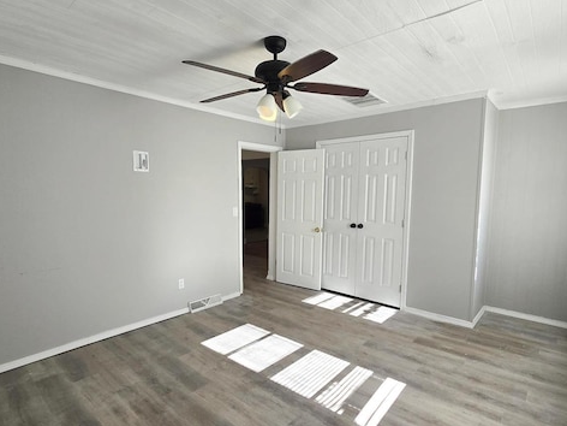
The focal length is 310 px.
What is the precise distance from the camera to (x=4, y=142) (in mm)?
2451

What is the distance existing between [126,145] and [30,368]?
7.09 feet

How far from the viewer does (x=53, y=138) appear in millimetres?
2701

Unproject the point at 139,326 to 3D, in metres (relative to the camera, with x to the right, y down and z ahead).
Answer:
(-1.57, 1.25, 3.32)

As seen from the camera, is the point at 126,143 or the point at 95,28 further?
the point at 126,143

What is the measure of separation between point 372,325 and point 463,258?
1.24 m

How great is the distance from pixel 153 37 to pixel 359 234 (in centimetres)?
319

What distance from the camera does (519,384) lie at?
2390 millimetres

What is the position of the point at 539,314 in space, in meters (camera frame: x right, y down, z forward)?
(2.99, 1.19, 3.56)

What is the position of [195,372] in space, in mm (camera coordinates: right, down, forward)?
(-734, 1325, 2513)

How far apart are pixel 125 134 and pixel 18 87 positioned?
0.87 meters

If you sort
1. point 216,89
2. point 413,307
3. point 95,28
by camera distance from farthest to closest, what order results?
point 413,307
point 216,89
point 95,28

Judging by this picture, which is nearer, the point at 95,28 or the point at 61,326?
the point at 95,28

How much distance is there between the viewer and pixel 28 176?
8.44 feet

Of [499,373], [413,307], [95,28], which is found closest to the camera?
[95,28]

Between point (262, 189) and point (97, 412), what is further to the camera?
point (262, 189)

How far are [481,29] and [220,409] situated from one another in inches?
119

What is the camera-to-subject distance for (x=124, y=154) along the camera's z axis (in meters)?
3.15

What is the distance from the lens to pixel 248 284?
489 cm

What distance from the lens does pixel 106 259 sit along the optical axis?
3.06 metres

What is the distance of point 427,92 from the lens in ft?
10.6

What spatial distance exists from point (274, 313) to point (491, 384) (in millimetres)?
2219

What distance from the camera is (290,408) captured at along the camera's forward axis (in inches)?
82.8
